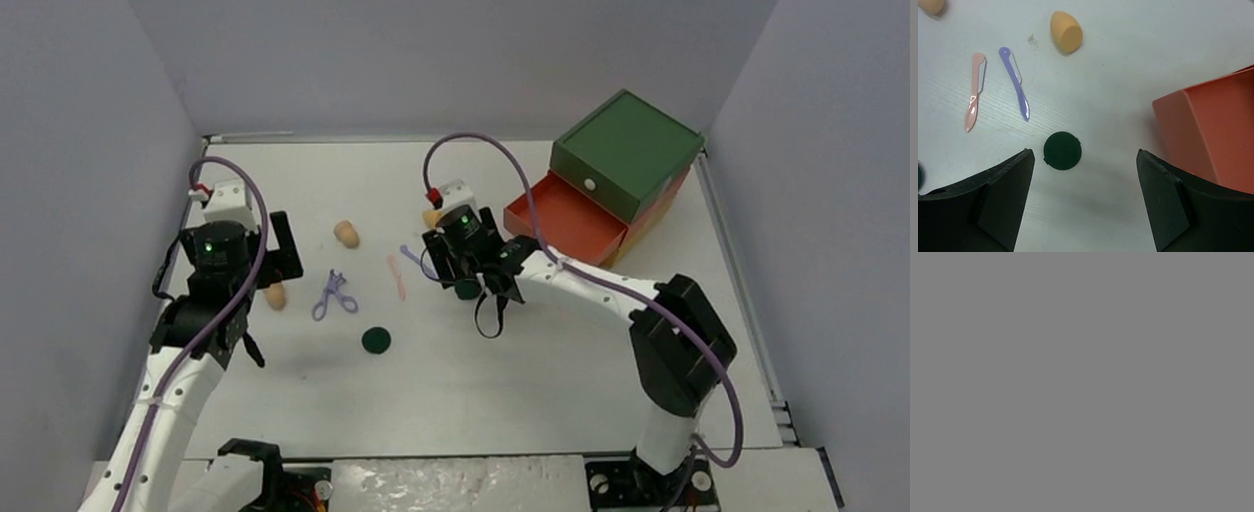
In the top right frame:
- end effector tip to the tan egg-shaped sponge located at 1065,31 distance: 0.18 m
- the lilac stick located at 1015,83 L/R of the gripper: left
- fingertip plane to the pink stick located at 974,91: 0.13 m
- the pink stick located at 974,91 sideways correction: left: 0.14 m
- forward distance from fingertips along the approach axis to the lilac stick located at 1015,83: 0.14 m
